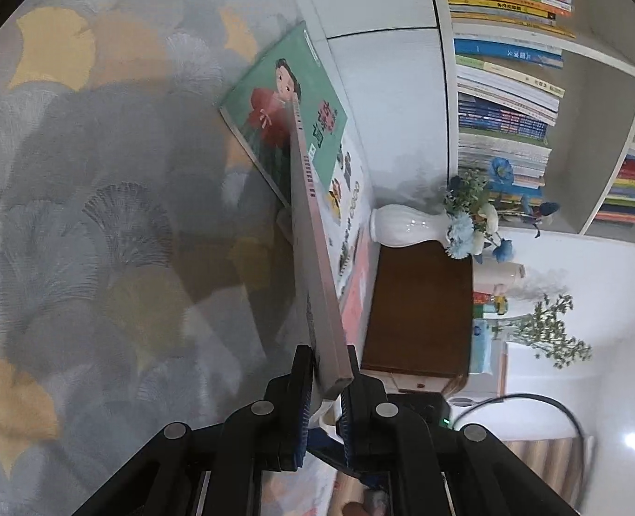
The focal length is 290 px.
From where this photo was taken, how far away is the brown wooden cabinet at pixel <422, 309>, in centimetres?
60.8 cm.
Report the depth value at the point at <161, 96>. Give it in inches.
4.6 in.
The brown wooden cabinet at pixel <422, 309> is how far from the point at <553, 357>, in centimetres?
71.9 cm.
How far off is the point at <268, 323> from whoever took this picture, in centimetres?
22.7 cm.
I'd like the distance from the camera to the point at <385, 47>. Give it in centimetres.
34.3 cm.
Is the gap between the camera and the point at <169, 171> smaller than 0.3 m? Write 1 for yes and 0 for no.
1
